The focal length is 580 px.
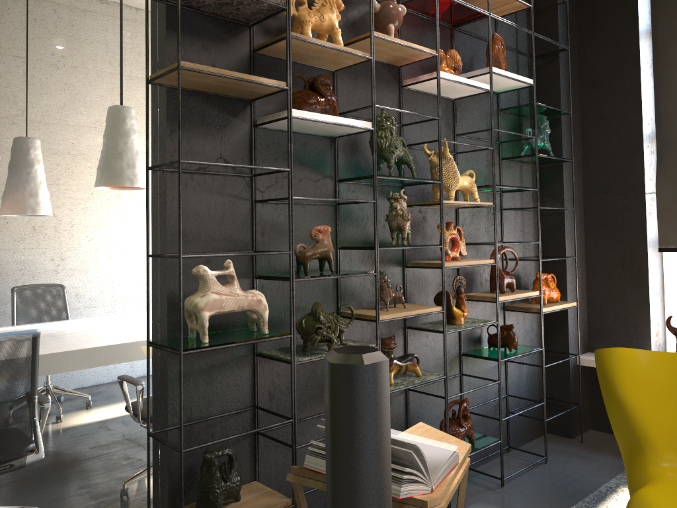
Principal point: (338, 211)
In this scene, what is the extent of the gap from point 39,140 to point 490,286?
262 centimetres

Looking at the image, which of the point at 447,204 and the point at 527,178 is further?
the point at 527,178

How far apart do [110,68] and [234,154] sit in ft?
1.95

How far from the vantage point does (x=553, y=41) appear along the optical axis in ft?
13.0

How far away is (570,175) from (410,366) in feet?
6.96

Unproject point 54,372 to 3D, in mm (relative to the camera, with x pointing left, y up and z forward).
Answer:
(1004, -567, 2067)

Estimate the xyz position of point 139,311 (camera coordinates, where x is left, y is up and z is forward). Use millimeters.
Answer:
(779, -392, 2284)

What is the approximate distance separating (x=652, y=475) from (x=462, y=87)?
2.13 m

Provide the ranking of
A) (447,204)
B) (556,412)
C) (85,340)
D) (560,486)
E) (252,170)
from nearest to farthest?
(85,340)
(252,170)
(447,204)
(560,486)
(556,412)

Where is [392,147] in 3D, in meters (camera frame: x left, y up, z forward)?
(-0.27, 0.32, 2.90)

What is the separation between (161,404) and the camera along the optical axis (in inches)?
91.2

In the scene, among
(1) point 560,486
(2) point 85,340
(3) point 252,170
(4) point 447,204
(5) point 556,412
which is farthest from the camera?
(5) point 556,412

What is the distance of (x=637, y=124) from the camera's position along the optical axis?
4078mm

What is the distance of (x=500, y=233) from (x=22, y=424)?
2945mm

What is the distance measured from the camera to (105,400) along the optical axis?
2183 millimetres

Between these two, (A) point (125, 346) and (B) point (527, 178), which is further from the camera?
(B) point (527, 178)

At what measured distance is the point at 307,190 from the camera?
9.19ft

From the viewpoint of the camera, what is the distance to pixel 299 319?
2733 mm

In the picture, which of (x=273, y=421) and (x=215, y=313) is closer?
(x=215, y=313)

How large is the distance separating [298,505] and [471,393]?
1.78m

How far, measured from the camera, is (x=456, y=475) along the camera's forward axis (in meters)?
2.21

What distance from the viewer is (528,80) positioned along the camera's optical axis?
3.73 metres

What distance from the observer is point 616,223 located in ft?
13.7
